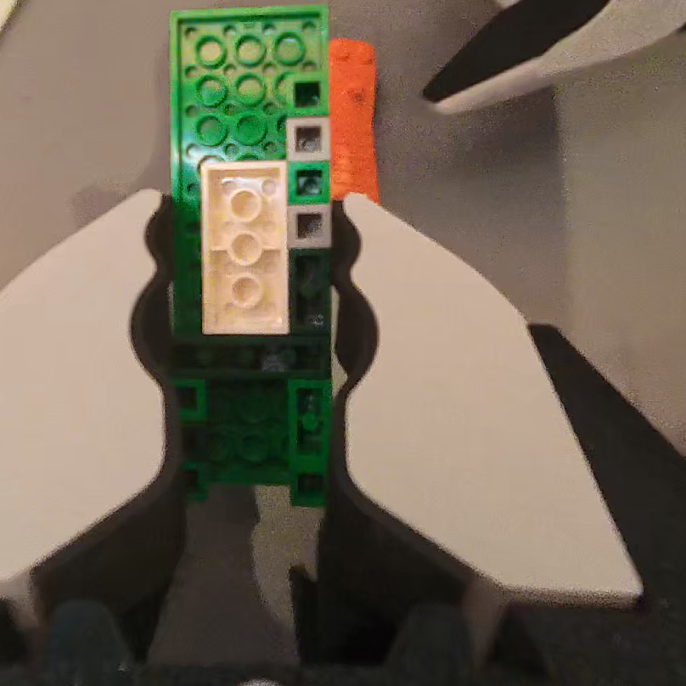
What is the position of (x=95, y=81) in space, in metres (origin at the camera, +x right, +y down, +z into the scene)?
(-0.071, -0.076, 0.180)

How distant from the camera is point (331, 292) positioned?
0.422ft

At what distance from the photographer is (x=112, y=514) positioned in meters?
0.069

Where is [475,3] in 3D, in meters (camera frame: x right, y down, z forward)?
(0.047, -0.124, 0.241)

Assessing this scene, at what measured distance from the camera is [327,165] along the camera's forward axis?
0.411 ft

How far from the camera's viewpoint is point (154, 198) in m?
0.115

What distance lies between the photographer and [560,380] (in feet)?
0.299

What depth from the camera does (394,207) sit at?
20.7 centimetres

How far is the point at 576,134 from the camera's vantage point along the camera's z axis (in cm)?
24.1

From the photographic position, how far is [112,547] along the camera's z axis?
6.8 centimetres

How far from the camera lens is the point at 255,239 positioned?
0.126 meters

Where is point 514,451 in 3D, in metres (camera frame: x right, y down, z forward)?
(0.018, 0.011, 0.081)

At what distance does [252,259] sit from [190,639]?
0.289 feet
